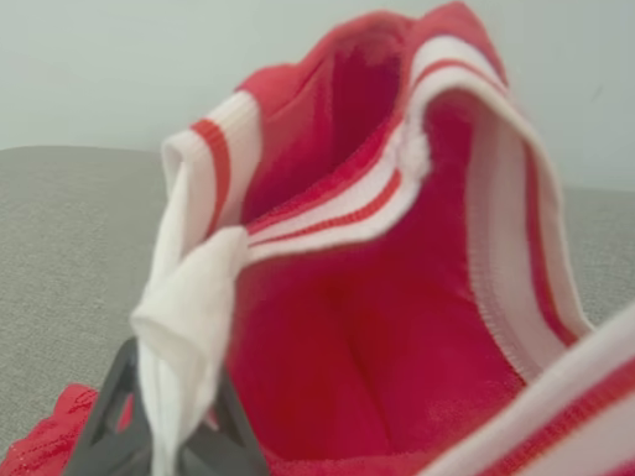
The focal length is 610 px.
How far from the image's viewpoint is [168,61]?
0.682 metres

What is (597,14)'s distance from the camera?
521mm

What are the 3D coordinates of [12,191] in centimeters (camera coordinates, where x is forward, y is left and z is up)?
(50.3, 26.4, 4.5)

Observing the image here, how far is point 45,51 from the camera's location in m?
0.745

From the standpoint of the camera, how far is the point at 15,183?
51.7 centimetres

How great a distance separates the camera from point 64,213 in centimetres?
44.8

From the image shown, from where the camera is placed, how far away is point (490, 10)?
544mm

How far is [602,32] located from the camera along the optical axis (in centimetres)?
52.6

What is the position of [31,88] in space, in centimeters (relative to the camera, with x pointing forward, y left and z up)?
(79.1, 38.0, 20.5)

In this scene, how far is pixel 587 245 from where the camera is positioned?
1.166 feet

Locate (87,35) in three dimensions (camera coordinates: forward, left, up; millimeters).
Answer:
(708, 267, 238)

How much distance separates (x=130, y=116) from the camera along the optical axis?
2.448 ft
